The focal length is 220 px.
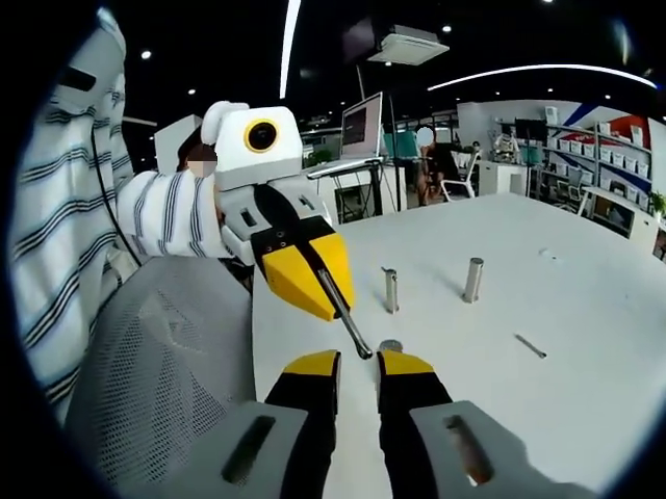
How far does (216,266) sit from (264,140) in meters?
0.276

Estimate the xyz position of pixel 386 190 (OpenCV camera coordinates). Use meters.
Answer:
(0.395, -0.641, 2.116)

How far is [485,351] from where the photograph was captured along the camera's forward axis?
7.78 inches

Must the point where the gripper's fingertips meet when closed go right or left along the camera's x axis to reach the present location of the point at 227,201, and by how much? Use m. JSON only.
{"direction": "left", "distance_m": 0.096}

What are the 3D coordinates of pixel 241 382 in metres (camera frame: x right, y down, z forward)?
(-0.137, 0.167, 0.230)

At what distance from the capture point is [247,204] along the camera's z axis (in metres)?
0.148

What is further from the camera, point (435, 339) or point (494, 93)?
point (494, 93)

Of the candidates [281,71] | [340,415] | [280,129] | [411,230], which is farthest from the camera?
[281,71]

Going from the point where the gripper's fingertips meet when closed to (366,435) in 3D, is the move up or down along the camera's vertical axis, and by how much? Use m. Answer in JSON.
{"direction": "down", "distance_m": 0.095}

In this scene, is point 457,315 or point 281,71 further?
point 281,71

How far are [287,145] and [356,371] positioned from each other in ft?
0.743

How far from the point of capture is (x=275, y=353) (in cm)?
24.5

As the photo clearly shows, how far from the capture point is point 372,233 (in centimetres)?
56.5

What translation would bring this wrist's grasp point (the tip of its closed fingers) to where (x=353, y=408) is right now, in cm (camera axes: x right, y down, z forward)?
(0.2, 8.3, 4.7)

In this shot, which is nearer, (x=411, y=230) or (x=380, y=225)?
(x=411, y=230)

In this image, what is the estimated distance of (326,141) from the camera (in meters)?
4.835

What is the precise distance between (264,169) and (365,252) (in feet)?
1.091

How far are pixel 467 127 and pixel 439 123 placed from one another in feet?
2.509

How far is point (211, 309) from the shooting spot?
274 mm

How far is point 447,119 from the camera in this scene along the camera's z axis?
4.515 m

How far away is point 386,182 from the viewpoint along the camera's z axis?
2.078 m

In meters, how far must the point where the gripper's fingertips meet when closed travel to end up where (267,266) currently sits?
0.073

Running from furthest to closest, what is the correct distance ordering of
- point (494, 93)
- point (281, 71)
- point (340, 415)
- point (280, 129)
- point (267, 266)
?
1. point (494, 93)
2. point (281, 71)
3. point (340, 415)
4. point (280, 129)
5. point (267, 266)

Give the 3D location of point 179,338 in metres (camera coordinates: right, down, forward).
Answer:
(-0.197, 0.098, 0.190)

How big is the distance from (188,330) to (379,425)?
0.242 metres

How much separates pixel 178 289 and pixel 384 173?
6.823 feet

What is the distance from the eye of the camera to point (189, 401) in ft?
0.463
